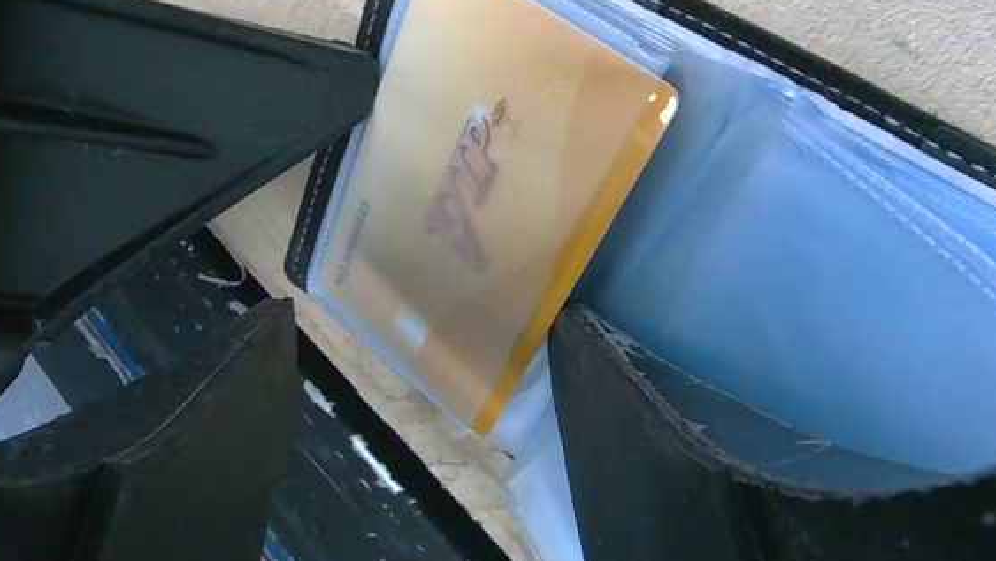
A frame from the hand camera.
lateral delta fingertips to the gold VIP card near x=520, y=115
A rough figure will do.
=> Right 18 mm
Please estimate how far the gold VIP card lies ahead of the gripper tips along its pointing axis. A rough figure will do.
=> Approximately 20 mm
